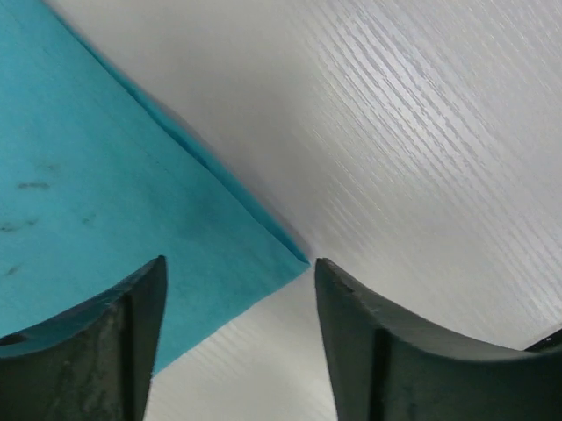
Find the distance between the spot at [196, 402] and the camera.
Answer:
Looking through the camera, the spot at [196, 402] is about 19.0 cm away.
In three-dimensional space, how far apart are the spot at [328, 25] and the spot at [138, 58]?
Answer:
A string stretched from the spot at [328, 25] to the spot at [138, 58] would measure 7.1 cm.
Which one is closer to the lens, the spot at [262, 339] or the spot at [138, 58], in this image?
Answer:
Comparing the spot at [262, 339] with the spot at [138, 58], the nearer to the camera is the spot at [138, 58].
what is distance of the spot at [358, 88] to the camera
Answer:
From where the picture was taken, the spot at [358, 88] is about 14.1 cm away.
Tell me the distance between the camera and the spot at [548, 216].
Answer:
The spot at [548, 216] is at a depth of 15.4 cm.
Camera distance of the spot at [169, 275]?
Answer:
The camera's distance to the spot at [169, 275] comes out to 16.8 cm.
Looking at this photo, what's the depth of the spot at [328, 25]?
Answer:
The spot at [328, 25] appears at a camera distance of 13.5 cm.
